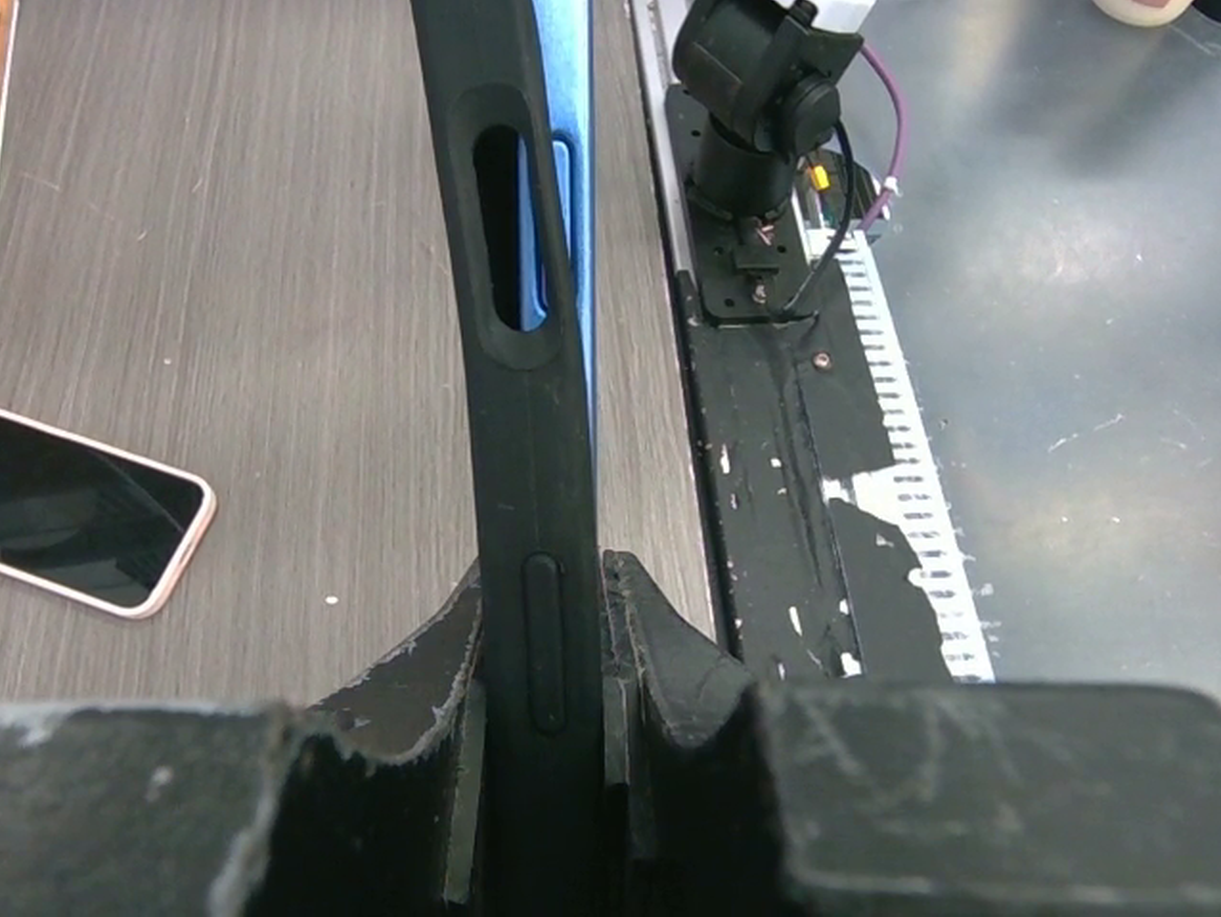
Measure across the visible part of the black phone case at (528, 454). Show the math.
Physical size ≈ 1.1 cm
Endpoints: (473, 459), (589, 450)
Size in pixels = √((589 − 473)² + (459 − 450)²) = 116 px
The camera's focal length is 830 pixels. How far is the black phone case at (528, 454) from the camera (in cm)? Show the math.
Depth = focal length × physical size / size in pixels = 830 × 1.1 / 116 = 7.9 cm
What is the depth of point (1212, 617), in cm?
43.4
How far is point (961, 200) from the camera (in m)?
0.56
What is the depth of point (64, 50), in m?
0.57
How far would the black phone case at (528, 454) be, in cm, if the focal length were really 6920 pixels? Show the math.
Depth = focal length × physical size / size in pixels = 6920 × 1.1 / 116 = 65.6 cm
